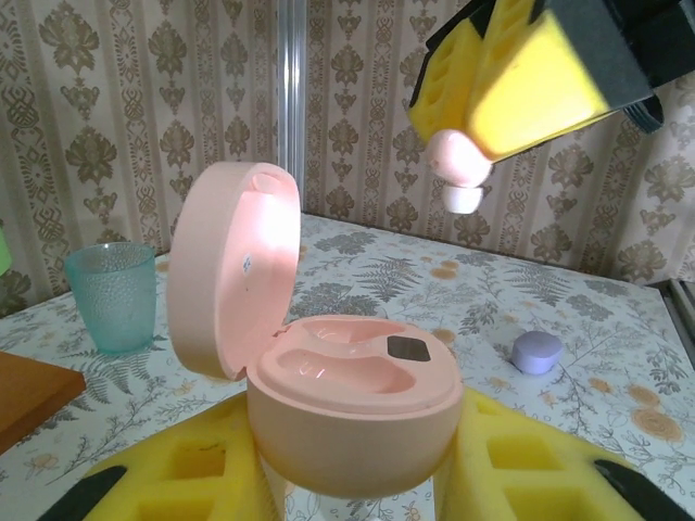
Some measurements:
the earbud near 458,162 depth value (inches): 4.9
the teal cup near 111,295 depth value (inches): 15.1
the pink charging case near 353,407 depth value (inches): 2.4
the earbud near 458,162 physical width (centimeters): 1.5
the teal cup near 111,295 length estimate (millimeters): 113
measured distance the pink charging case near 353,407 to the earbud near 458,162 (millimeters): 87
